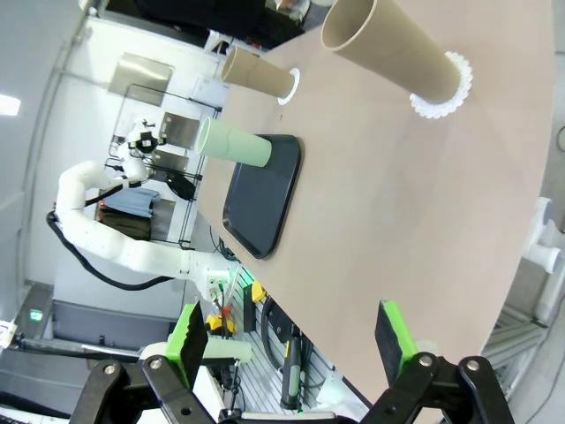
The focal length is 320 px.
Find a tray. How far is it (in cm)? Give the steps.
Pixel: (266, 198)
Edges: (244, 246), (277, 134)
Apparent size = sqrt((277 - 244)^2 + (246 - 134)^2) = 117 px
Physical size ≈ 26.4 cm
Distance = focal length * physical size / apparent size = 320 * 26.4 / 117 = 72.2 cm
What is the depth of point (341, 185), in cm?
48.8
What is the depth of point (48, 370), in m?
2.62
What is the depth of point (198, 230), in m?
4.51
